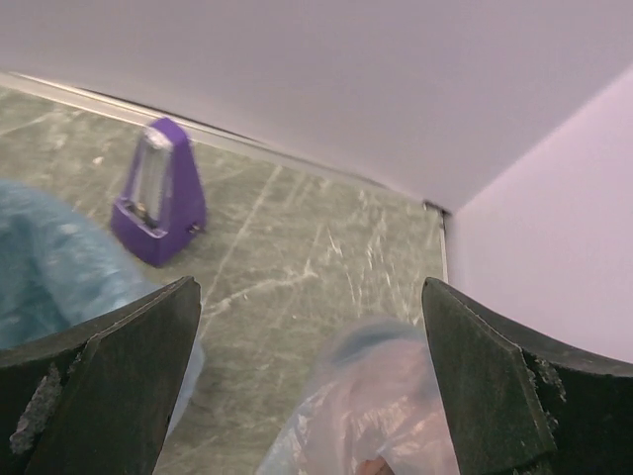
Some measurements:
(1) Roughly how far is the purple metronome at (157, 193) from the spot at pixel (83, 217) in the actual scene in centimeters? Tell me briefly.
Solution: approx 19.4 centimetres
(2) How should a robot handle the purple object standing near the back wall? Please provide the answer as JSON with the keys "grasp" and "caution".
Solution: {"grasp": "Hold the solid outer body by its opposite sides with a gentle, even grip.", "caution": "Keep it upright, and avoid pressing on the clear front or the moving parts behind it."}
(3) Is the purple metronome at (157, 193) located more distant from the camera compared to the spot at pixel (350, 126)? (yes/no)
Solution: No
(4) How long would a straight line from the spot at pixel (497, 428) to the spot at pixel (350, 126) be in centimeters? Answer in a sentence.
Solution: That's roughly 61.3 centimetres.
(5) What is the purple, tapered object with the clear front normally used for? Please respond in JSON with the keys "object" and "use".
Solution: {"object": "metronome", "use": "Keeping a steady tempo while practising or playing music."}
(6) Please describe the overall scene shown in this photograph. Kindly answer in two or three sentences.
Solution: The photograph shows a grey, marble-patterned surface enclosed by plain, pale walls, with a purple metronome standing near the back wall. A translucent blue container is on the left, and a clear container or bag with something reddish-brown inside is at the bottom. Two dark gripper fingers extend into the view from the lower left and lower right.
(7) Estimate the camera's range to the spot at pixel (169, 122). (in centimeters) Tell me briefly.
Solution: 42.0 centimetres, roughly.
